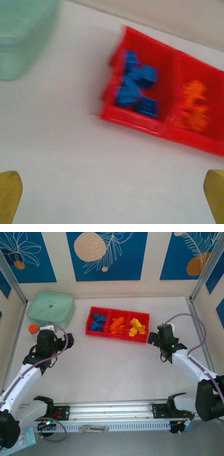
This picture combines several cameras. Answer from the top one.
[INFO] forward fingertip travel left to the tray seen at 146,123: 20 cm
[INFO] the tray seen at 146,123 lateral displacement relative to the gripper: right: 6 cm
